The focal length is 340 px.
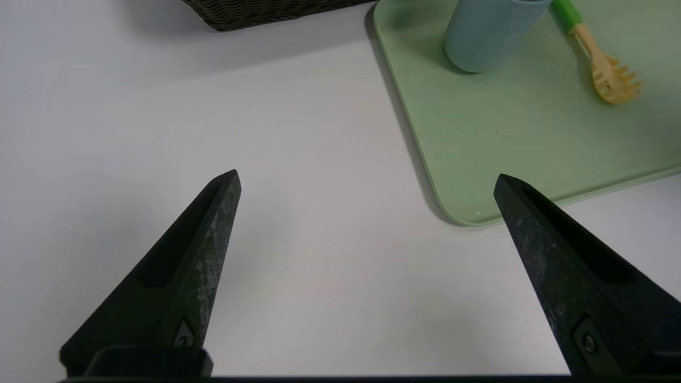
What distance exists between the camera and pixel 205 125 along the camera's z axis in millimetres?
337

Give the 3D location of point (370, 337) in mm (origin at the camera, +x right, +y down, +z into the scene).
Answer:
(26, 121, 289)

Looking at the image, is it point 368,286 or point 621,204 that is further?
point 621,204

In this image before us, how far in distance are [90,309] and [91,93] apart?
211 millimetres

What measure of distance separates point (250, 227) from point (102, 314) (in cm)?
24.5

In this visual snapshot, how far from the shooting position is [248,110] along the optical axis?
343 millimetres

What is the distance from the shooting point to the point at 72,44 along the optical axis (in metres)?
0.357

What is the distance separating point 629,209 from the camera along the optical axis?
328 mm

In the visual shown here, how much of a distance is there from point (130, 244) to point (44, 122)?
15.8 cm

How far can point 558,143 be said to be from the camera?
0.343 meters

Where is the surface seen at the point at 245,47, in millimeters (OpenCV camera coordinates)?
(-101, -156, 363)

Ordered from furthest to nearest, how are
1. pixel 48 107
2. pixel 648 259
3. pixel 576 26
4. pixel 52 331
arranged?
pixel 576 26, pixel 48 107, pixel 648 259, pixel 52 331

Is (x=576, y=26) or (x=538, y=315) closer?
(x=538, y=315)

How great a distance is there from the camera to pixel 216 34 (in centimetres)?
36.7

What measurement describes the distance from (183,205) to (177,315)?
26.4cm

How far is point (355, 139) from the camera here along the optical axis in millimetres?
338

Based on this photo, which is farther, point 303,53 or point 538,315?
point 303,53

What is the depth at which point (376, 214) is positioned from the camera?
31.8 centimetres

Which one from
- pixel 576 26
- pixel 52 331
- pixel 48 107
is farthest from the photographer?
pixel 576 26

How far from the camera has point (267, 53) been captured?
362 mm

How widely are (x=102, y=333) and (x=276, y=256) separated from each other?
0.793 ft

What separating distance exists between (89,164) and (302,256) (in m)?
0.222

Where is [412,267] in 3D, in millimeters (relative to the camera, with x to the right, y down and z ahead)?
(64, 66, 306)
